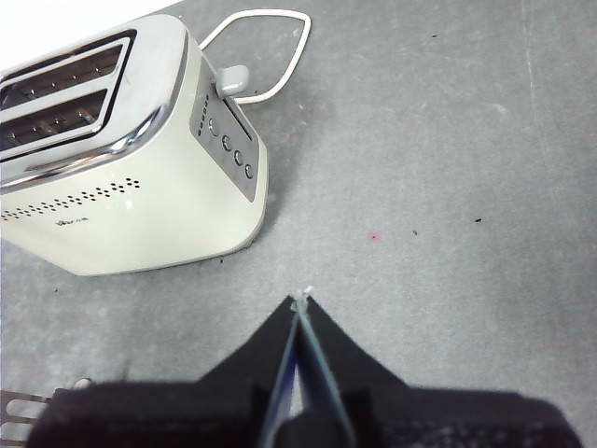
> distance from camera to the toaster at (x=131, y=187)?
313 mm
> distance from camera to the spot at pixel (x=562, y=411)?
281 mm
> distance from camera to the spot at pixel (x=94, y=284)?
482 mm
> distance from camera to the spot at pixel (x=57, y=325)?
471 mm
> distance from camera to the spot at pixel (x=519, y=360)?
303 mm
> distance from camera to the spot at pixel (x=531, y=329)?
310 mm
